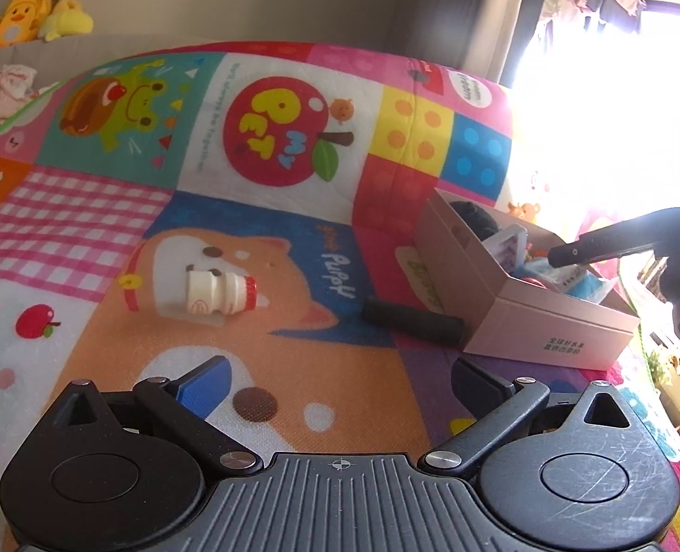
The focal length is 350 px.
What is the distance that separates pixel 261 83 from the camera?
0.347 m

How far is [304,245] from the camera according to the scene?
31.8 centimetres

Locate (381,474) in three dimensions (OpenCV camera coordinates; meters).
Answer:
(0.008, 0.037, 0.058)

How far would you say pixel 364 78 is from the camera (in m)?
0.378

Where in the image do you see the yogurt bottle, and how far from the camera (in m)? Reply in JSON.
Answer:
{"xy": [220, 293], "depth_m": 0.197}

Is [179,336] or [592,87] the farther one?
[592,87]

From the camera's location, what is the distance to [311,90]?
36.0 centimetres

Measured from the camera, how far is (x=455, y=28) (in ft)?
1.925

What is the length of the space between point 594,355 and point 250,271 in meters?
0.319

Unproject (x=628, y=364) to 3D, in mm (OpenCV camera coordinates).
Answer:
(343, 106, 299)

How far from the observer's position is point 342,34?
0.998 meters

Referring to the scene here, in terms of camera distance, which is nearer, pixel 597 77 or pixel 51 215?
pixel 51 215

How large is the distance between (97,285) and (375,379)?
192mm

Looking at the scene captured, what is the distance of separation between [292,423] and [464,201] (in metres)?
0.287

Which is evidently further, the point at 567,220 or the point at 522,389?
the point at 567,220

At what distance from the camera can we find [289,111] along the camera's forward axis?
0.357 m

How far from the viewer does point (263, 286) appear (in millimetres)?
247

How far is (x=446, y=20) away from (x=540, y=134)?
425mm
